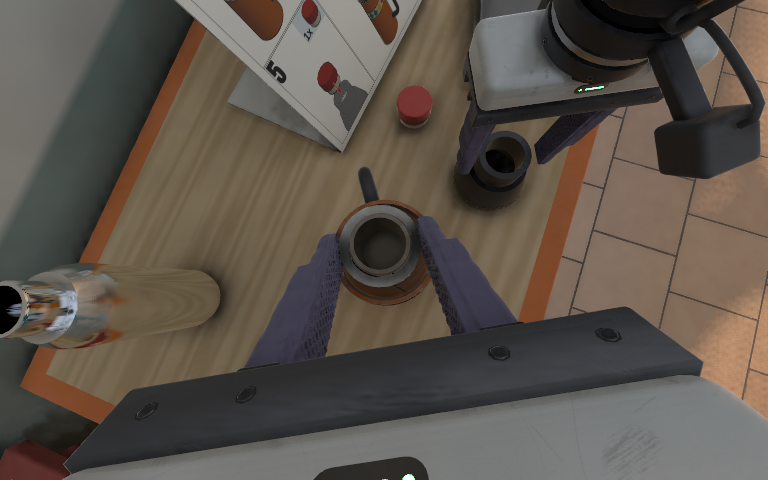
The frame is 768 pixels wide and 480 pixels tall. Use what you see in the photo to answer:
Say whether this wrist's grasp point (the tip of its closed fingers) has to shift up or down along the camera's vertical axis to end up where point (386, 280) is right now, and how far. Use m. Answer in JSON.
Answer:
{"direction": "down", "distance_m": 0.025}

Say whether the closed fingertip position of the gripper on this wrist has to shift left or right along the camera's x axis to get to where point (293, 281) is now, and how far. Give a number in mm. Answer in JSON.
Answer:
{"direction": "left", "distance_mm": 40}

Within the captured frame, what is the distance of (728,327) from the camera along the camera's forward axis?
107.1cm

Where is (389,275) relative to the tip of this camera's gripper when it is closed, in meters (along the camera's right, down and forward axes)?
(0.007, 0.023, 0.001)

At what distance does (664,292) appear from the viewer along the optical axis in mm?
1101

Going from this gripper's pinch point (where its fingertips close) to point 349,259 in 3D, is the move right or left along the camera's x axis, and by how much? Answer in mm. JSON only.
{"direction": "left", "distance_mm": 20}

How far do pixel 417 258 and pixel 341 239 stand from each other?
0.168ft

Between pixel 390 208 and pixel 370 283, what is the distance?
0.167ft

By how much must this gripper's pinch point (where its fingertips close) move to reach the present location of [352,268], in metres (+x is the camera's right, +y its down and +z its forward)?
(-0.018, 0.017, -0.008)

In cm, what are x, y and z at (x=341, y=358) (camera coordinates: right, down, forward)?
(-1.1, 2.9, 7.6)

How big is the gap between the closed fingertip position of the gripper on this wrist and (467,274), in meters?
0.094

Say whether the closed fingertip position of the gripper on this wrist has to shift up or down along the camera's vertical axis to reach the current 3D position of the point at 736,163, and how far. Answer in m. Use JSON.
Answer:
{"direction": "up", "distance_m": 0.033}

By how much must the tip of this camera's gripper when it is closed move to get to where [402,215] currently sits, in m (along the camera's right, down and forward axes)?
(0.015, -0.017, -0.006)

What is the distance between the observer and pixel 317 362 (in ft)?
0.252

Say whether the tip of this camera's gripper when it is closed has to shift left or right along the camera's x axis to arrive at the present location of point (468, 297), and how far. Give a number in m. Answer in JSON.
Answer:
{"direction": "right", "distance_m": 0.033}

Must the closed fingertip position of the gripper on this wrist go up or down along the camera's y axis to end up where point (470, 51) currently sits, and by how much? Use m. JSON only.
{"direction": "up", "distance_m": 0.124}

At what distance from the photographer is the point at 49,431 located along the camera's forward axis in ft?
1.636

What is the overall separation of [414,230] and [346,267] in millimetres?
50

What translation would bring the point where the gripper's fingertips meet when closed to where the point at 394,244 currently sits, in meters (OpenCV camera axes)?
(0.011, 0.002, 0.031)

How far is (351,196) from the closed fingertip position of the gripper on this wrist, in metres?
0.224
